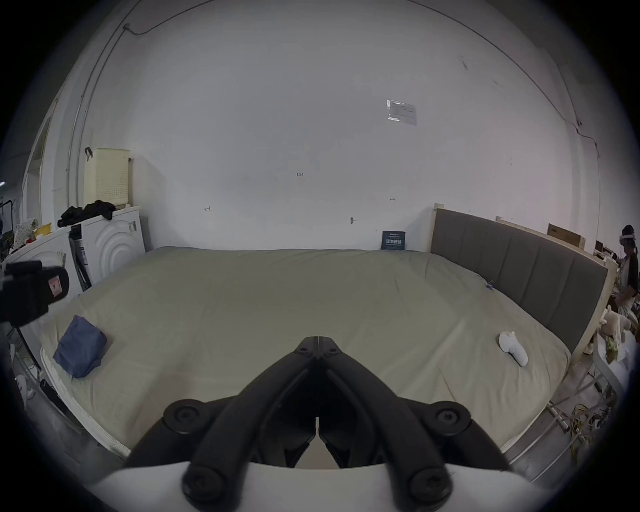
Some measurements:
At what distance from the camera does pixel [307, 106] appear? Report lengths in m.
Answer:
0.953
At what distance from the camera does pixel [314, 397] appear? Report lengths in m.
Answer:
0.079
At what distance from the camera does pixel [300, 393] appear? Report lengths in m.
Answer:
0.069
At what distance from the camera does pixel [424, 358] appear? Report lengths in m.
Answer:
0.366
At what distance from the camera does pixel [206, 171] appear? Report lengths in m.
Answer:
1.050
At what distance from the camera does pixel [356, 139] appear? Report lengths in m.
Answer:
1.036
